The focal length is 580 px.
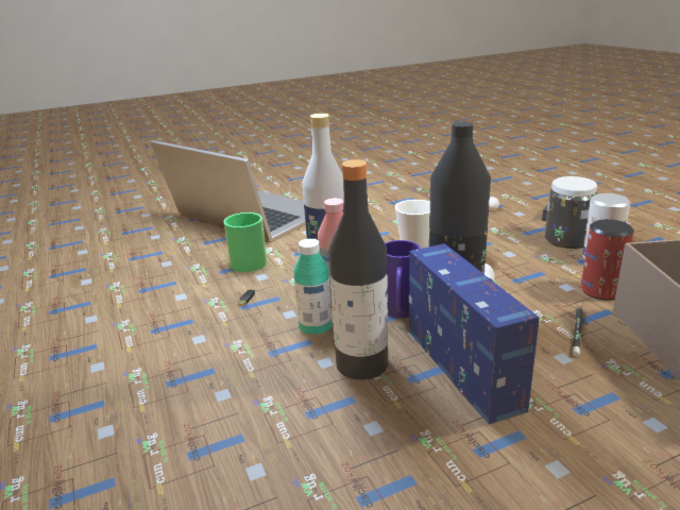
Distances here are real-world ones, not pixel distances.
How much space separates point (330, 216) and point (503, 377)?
1.250 ft

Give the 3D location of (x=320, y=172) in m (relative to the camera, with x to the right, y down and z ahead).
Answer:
(-0.033, -0.139, 0.981)

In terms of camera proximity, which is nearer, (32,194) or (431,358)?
(431,358)

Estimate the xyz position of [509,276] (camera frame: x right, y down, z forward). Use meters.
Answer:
(0.308, 0.040, 1.059)

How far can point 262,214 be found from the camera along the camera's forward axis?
1204 millimetres

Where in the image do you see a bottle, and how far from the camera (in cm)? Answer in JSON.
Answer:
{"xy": [358, 283], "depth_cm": 74.5}

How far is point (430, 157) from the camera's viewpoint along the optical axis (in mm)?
1745

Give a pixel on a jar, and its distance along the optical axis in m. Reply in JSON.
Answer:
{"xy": [568, 211], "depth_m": 1.114}

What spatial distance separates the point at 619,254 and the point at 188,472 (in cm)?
71.9

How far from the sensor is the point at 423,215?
1108 mm

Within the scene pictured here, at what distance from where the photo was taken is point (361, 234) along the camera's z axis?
2.397ft

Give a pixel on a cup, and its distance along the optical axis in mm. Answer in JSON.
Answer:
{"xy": [413, 222], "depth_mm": 1116}

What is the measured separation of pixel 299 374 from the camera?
0.831 metres

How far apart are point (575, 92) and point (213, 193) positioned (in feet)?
6.092

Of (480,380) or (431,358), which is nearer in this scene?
(480,380)

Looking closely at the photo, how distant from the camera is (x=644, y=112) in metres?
2.125

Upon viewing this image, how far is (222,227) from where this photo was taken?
132.8 cm

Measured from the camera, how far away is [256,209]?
1.203 meters

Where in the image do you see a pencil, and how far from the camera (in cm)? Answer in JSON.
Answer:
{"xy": [577, 332], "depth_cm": 87.6}

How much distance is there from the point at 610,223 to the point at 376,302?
0.450 m

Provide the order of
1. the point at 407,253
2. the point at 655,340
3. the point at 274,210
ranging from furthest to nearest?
the point at 274,210
the point at 407,253
the point at 655,340
